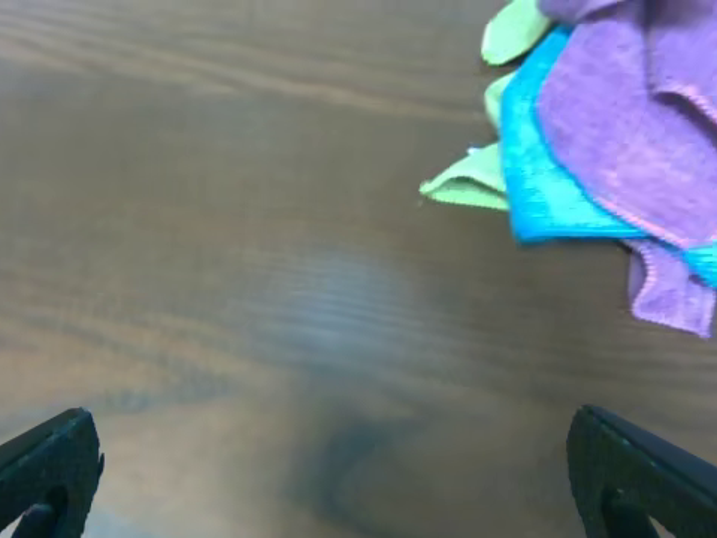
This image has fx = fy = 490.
How wide is the purple cloth near (674, 301), so I know how far to open the claw?
[A] 8.0 centimetres
[B] 4.1 centimetres
B
